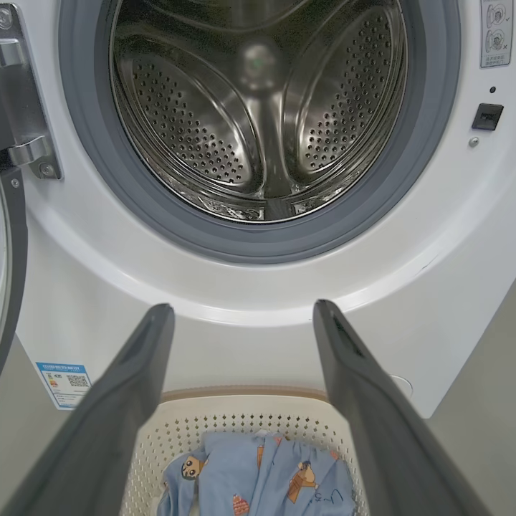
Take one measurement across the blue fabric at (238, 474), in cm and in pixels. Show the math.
Real size ≈ 21.4 cm
Opposite edges: (164, 474), (349, 474)
Size in the image = 349 - 164 = 185 px
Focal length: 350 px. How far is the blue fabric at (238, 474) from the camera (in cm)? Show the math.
Distance = focal length * real size / size in the image = 350 * 21.4 / 185 = 40.5 cm
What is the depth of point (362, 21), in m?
0.516
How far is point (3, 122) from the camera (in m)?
0.258
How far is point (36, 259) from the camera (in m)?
0.357
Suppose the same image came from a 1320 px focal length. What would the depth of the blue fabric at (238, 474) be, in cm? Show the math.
Distance = focal length * real size / size in the image = 1320 * 21.4 / 185 = 152.7 cm
